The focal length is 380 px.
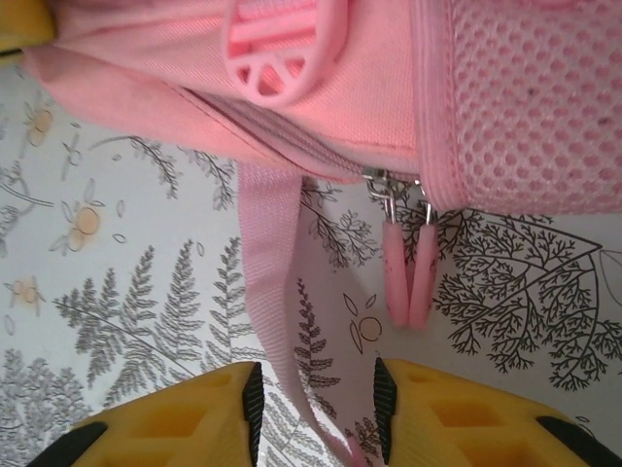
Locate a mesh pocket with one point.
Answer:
[525,97]

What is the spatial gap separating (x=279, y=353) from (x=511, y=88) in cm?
9.7

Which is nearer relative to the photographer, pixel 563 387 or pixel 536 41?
pixel 536 41

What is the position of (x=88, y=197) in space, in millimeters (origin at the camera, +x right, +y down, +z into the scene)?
(-96, -15, 161)

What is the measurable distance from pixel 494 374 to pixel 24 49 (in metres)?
0.201

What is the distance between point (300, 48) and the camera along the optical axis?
8.8cm

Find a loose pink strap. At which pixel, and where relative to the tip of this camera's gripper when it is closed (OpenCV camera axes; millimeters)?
[267,253], offset (-17, -29, 35)

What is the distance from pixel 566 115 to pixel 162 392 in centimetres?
9.3

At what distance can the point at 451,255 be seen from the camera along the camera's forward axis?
114mm

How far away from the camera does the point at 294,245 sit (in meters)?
0.129

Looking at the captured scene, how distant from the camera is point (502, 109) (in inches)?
2.86

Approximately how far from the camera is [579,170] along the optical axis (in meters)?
0.070

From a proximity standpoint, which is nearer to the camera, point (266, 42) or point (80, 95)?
point (266, 42)

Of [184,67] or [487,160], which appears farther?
[184,67]

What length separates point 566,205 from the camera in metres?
0.074

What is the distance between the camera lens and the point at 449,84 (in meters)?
0.076

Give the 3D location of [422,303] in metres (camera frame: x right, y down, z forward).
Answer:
(0.032, 0.021, 0.113)

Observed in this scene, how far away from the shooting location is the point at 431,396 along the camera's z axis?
0.070 m
